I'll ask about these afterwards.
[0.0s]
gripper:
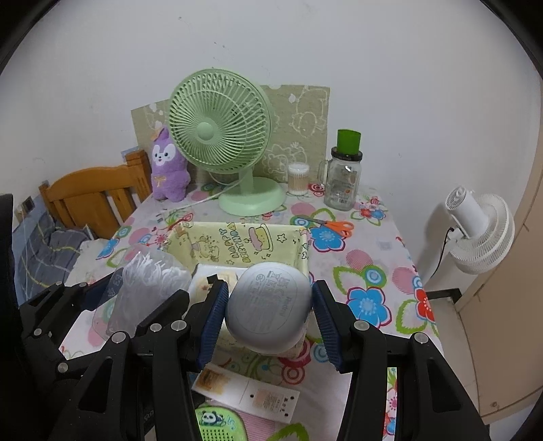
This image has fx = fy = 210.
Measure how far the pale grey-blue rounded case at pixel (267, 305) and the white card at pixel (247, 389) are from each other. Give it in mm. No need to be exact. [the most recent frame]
About 167 mm.
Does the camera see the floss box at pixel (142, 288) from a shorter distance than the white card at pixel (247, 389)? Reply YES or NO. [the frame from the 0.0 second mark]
YES.
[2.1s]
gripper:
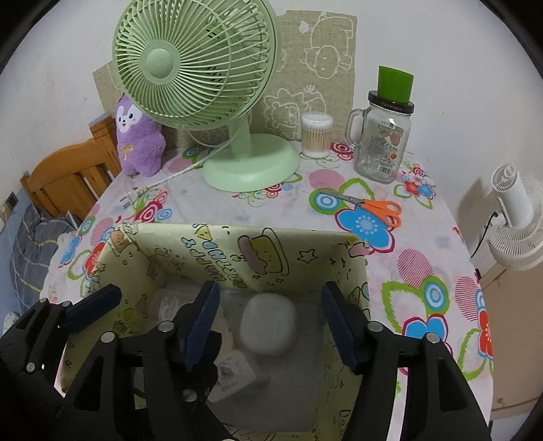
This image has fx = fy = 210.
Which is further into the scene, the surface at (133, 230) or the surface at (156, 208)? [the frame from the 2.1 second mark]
The surface at (156, 208).
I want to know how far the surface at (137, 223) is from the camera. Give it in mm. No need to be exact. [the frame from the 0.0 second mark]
About 481 mm.
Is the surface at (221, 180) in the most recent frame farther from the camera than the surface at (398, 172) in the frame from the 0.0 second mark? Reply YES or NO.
NO.
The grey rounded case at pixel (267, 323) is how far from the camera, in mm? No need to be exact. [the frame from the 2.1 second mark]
About 165 mm.
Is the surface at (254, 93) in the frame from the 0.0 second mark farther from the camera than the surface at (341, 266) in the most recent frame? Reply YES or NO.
YES.
